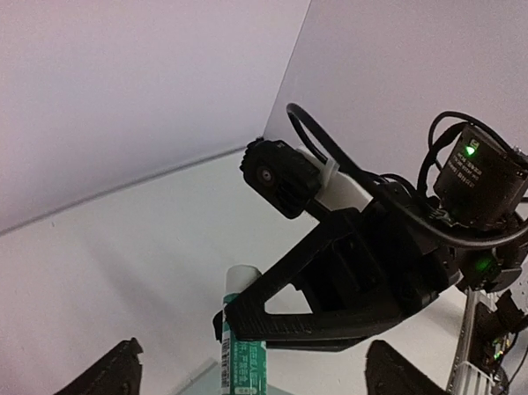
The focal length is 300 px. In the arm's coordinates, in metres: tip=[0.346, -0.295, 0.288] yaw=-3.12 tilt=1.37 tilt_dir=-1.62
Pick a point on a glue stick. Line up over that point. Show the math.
Glue stick: at (244, 365)
Where the gripper would land: (235, 383)
Offset right in the picture ≈ 0.003 m
Offset up in the picture ≈ 0.008 m
Picture right, in the arm's axes = (cos(yaw), sin(yaw)) = (cos(-3.12), sin(-3.12)) = (-1.000, -0.022)
Picture up, in the arm's axes = (-sin(yaw), cos(yaw)) = (0.022, -1.000)
Move = offset right · picture right + offset up · picture up = 0.003 · (-1.000, -0.022) + 0.008 · (0.022, -1.000) = (-0.003, -0.008) m
Target = tip + move = (0.346, -0.295) + (-0.003, -0.008) = (0.343, -0.303) m
Distance to move = √((-0.003)² + (-0.008)²) = 0.009 m
Lined up to begin with (within 0.02 m)? 0.009 < 0.02, so yes
